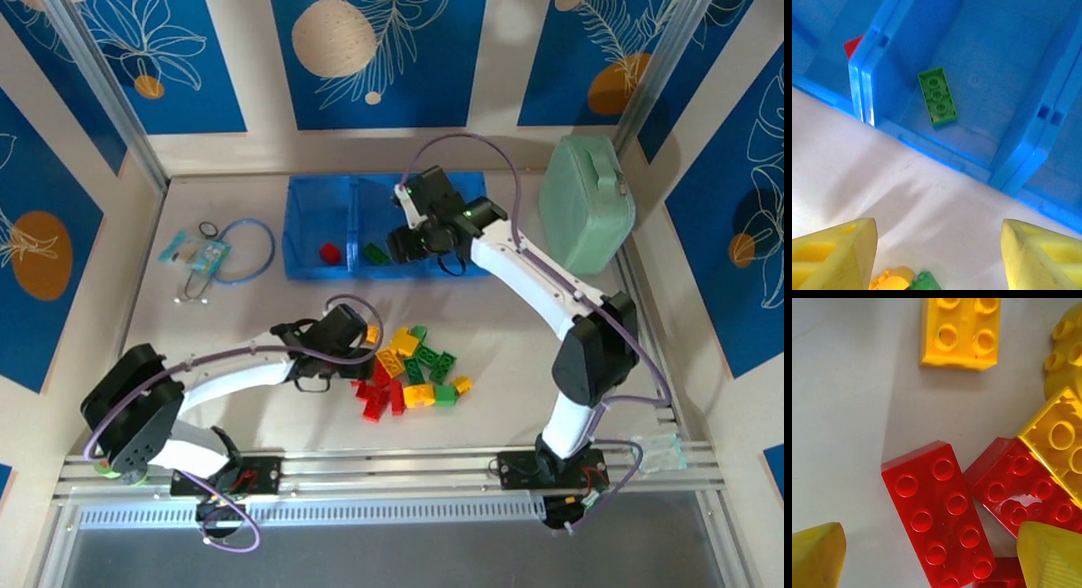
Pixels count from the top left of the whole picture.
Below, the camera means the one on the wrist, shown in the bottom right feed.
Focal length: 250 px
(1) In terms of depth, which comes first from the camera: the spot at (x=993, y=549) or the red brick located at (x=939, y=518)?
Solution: the red brick located at (x=939, y=518)
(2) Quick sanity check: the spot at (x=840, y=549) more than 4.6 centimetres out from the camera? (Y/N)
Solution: Y
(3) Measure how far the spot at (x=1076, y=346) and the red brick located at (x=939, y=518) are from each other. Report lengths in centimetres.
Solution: about 9.5 centimetres
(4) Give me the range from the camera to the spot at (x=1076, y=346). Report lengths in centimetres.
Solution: about 11.1 centimetres
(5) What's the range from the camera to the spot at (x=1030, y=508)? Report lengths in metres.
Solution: about 0.114 metres
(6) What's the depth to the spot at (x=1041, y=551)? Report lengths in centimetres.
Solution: about 7.7 centimetres
